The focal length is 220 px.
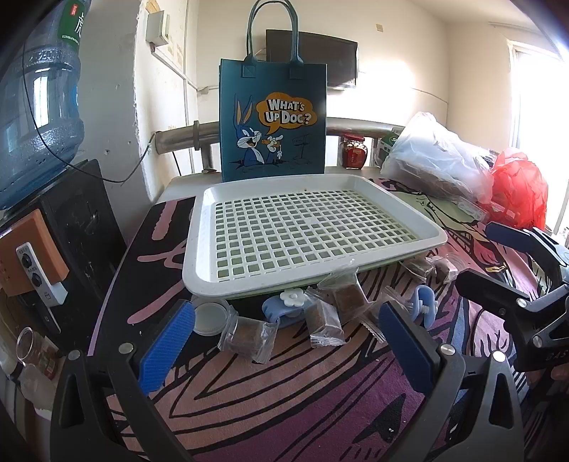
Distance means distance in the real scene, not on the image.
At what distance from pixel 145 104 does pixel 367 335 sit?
0.58 m

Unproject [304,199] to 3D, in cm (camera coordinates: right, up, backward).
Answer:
(3.2, 6.6, -36.7)

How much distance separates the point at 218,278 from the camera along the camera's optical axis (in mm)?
207

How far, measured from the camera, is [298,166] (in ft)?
1.69

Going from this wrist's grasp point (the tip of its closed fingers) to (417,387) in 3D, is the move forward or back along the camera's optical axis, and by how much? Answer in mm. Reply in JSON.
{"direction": "back", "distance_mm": 73}

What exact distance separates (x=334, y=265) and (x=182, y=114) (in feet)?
3.12

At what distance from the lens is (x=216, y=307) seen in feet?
0.61

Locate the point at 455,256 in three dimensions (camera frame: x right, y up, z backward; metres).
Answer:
(0.241, -0.026, -0.243)

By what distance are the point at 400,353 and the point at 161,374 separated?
10.1cm

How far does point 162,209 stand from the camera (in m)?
0.36

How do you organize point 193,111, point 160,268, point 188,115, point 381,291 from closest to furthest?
1. point 381,291
2. point 160,268
3. point 188,115
4. point 193,111

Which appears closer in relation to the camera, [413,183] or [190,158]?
[413,183]

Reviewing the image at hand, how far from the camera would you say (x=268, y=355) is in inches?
5.30

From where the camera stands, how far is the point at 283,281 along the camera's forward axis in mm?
170

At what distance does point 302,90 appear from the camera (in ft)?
1.40

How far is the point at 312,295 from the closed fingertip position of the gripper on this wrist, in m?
0.05

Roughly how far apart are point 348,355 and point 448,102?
289.0cm

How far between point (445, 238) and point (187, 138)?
0.58m

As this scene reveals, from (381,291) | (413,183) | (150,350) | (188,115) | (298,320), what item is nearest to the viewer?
(150,350)

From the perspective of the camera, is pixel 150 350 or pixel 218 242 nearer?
pixel 150 350

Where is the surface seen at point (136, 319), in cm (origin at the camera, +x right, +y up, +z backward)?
(-14.5, -7.9, -16.5)

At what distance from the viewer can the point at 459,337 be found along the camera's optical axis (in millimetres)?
145

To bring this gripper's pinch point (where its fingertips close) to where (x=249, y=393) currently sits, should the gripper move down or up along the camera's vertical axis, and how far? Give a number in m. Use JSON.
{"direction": "down", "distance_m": 0.074}

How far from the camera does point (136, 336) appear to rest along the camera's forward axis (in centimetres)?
15.0

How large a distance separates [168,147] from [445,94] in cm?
277.4

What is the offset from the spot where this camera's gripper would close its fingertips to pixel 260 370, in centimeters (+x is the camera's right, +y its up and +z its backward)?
(-1.9, -6.4, -1.0)

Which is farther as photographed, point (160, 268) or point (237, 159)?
point (237, 159)
